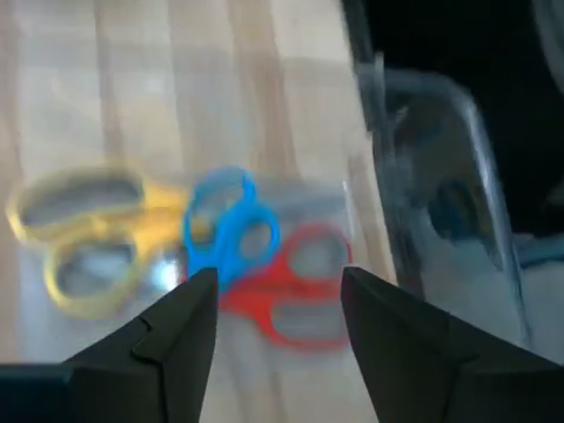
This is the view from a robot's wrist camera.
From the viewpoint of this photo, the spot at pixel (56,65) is 21.8 centimetres away.
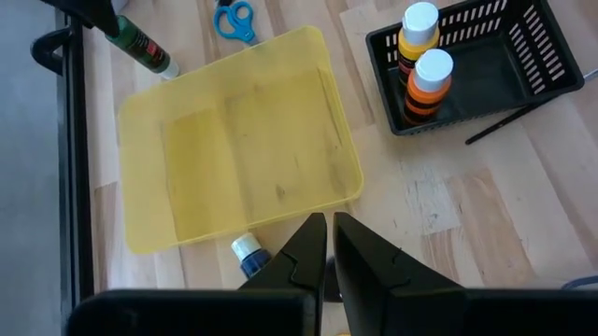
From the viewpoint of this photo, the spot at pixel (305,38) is 32.2 centimetres away.
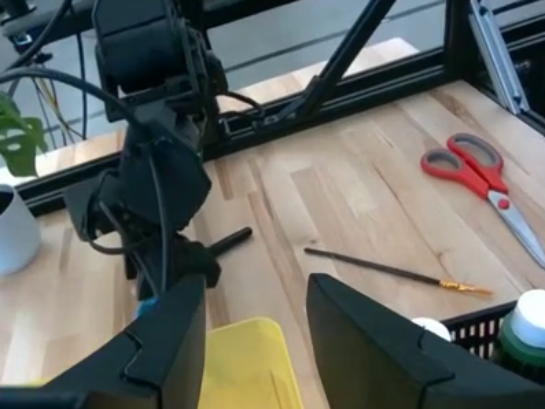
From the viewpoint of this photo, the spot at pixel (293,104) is 62.9 centimetres away.
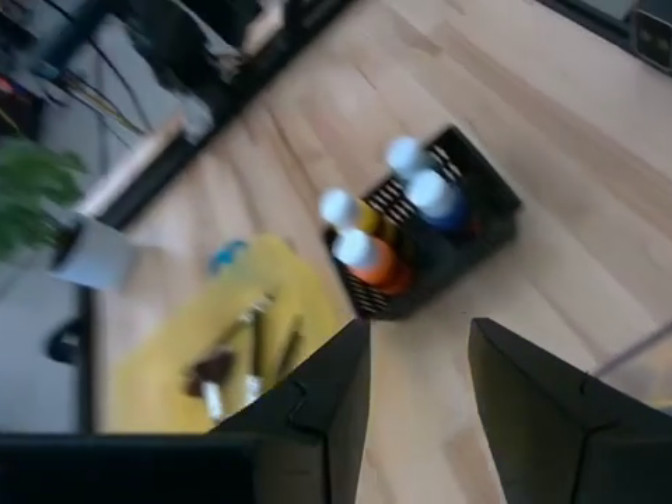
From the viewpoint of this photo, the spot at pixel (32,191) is 59.1 centimetres away.
